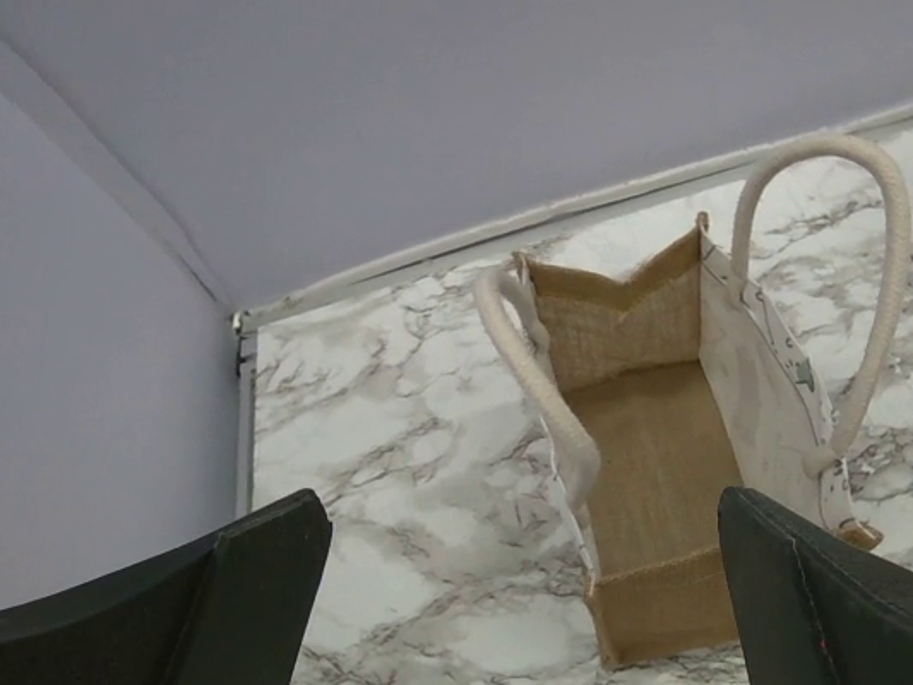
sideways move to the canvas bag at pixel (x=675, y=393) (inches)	right by 4.0
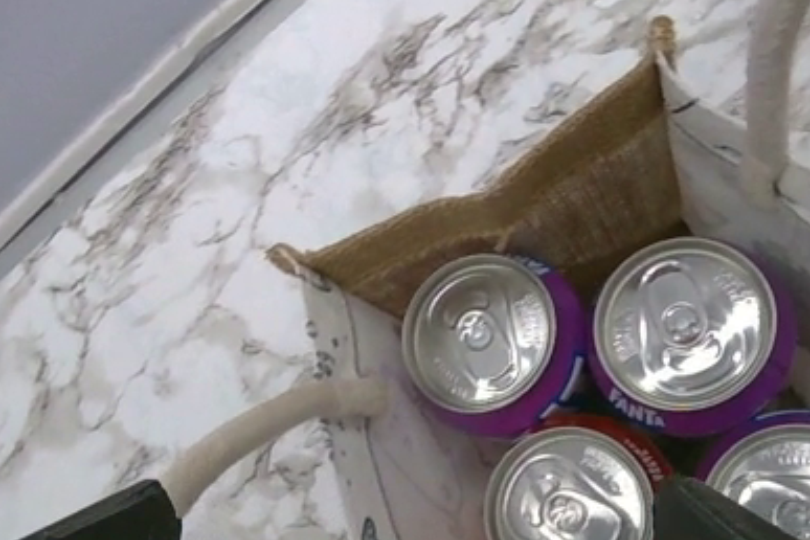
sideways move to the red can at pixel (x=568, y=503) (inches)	right by 1.7
